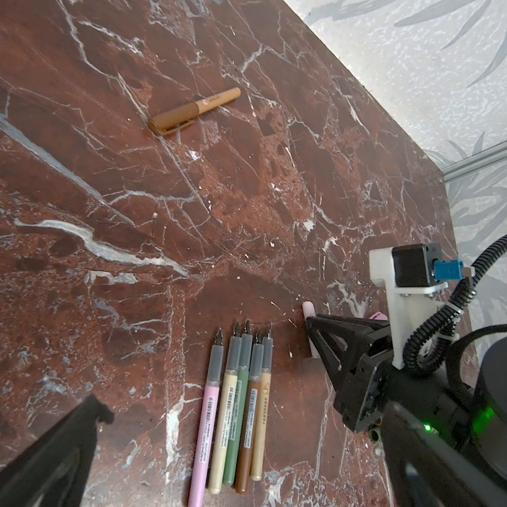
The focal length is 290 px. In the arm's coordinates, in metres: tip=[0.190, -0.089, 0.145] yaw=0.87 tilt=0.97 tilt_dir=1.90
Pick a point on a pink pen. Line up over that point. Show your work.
Pink pen: pixel (215, 368)
Spot straight below the gripper: (113, 388)
Gap right in the image ≈ 0.078 m
Gap up in the image ≈ 0.010 m
Image right, in the arm's axes = (cos(yaw), sin(yaw)) = (cos(0.87), sin(0.87)) = (0.645, 0.764)
Image up, in the arm's axes = (-sin(yaw), cos(yaw)) = (-0.764, 0.645)
Move = gap right × image right + gap up × image up = 0.078 × (0.645, 0.764) + 0.010 × (-0.764, 0.645) = (0.043, 0.066) m
Goal = tip + move = (0.190, -0.089) + (0.043, 0.066) = (0.233, -0.023) m
Distance to move = √(0.043² + 0.066²) = 0.079 m
Lined up before moving (within 0.02 m)? 0.079 ≥ 0.02, so no
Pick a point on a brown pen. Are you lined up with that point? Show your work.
Brown pen: pixel (177, 118)
Spot straight below the gripper: (113, 388)
Gap right in the image ≈ 0.029 m
Gap up in the image ≈ 0.223 m
Image right, in the arm's axes = (cos(yaw), sin(yaw)) = (cos(0.87), sin(0.87)) = (0.645, 0.764)
Image up, in the arm's axes = (-sin(yaw), cos(yaw)) = (-0.764, 0.645)
Move = gap right × image right + gap up × image up = 0.029 × (0.645, 0.764) + 0.223 × (-0.764, 0.645) = (-0.152, 0.166) m
Goal = tip + move = (0.190, -0.089) + (-0.152, 0.166) = (0.038, 0.077) m
Distance to move = √((-0.152)² + 0.166²) = 0.225 m
Lined up (within 0.02 m)? 0.225 ≥ 0.02, so no
